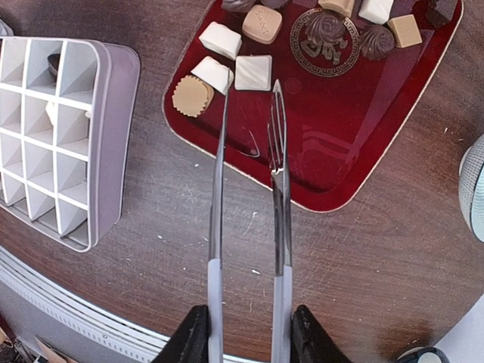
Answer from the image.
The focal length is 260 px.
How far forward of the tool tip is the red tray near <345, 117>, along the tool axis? 13.1 cm
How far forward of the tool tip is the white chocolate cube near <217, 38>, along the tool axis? 11.6 cm
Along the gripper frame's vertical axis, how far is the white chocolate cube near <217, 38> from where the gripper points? up 11.2 cm
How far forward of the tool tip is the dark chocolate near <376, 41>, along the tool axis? 11.4 cm
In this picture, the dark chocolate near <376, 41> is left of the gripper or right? right
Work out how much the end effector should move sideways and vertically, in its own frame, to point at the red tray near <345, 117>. right 7.7 cm, then up 5.6 cm
